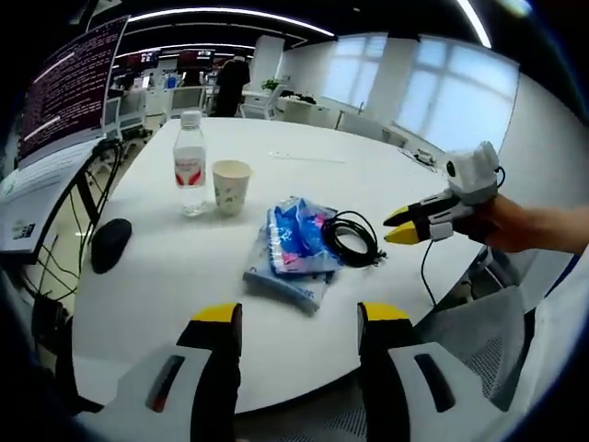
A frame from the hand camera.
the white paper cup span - 9.4 cm
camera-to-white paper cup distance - 30.3 cm
